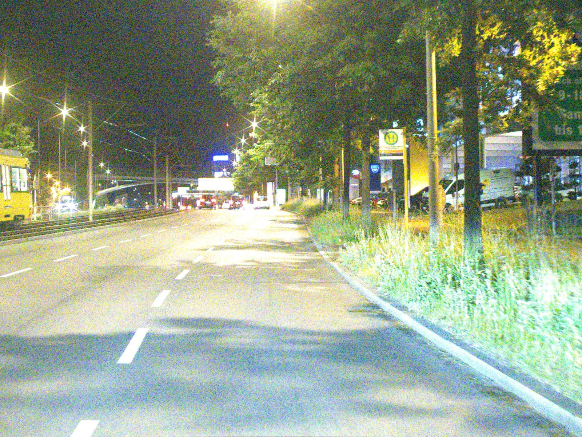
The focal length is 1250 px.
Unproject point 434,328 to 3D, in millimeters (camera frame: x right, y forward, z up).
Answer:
(1605, 13989, -1222)

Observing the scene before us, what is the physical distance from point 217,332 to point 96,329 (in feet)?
4.65

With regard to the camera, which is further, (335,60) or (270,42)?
(270,42)

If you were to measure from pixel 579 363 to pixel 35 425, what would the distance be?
4.11 m

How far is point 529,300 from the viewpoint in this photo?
12.9m

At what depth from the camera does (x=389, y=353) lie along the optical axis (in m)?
12.6

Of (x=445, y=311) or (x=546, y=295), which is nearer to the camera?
(x=546, y=295)

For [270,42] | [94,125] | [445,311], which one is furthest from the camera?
[94,125]

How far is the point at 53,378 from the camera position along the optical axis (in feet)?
34.7

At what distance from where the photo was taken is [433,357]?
1232 cm

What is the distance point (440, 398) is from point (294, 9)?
1210 inches

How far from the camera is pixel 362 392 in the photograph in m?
10.1

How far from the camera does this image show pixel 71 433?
8107 mm

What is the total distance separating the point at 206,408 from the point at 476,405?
2.09m

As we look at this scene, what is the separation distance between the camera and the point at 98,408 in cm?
919

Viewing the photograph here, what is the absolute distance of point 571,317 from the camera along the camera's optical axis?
10921mm

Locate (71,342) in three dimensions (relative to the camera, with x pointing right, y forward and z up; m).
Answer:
(-2.32, 13.15, -1.30)

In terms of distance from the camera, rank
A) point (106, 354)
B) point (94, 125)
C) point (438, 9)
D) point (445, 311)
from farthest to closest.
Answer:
1. point (94, 125)
2. point (438, 9)
3. point (445, 311)
4. point (106, 354)

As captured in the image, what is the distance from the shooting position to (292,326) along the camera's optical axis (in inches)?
598

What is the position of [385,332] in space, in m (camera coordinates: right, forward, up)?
(1.11, 14.61, -1.32)

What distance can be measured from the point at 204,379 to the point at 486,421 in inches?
109

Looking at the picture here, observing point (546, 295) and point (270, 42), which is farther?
point (270, 42)

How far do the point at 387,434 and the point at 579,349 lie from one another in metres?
2.57
